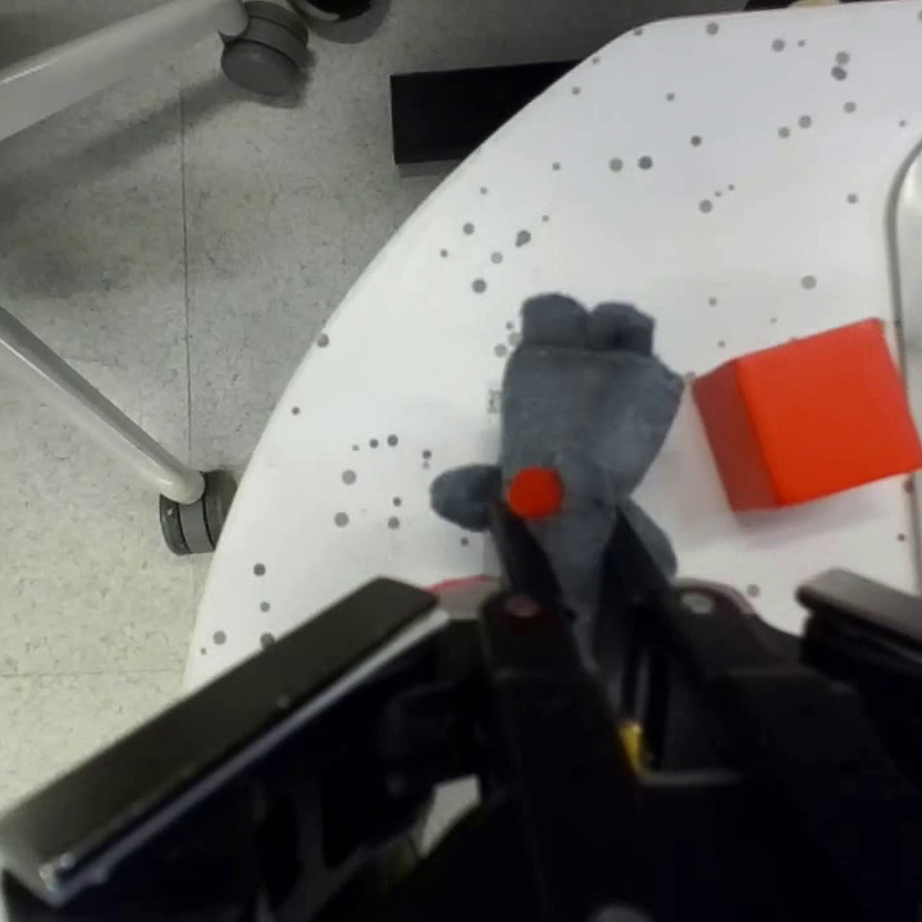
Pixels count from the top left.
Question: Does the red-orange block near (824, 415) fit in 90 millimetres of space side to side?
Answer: yes

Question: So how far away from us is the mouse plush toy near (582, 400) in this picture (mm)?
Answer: 162 millimetres

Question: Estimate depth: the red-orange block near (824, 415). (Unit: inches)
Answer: 6.7 inches

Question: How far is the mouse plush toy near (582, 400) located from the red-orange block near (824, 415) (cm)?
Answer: 4.6 centimetres

